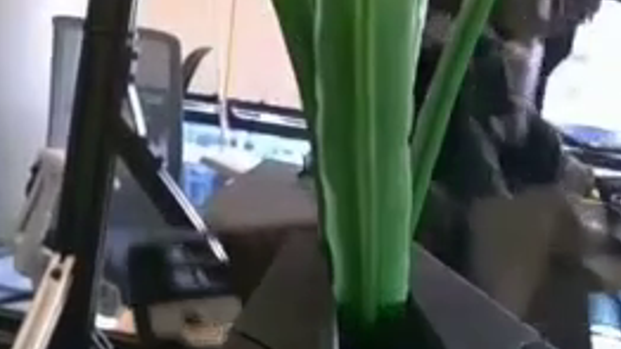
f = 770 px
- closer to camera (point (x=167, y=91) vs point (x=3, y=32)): point (x=167, y=91)
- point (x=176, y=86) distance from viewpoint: 278.2 centimeters
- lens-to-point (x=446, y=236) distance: 22.3 centimeters
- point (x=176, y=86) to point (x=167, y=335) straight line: 260.6 centimeters
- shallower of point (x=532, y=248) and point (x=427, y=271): point (x=427, y=271)
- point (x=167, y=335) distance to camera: 24.0 centimeters
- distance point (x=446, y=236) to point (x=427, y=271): 13.2 centimeters
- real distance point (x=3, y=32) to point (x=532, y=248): 362.1 centimeters
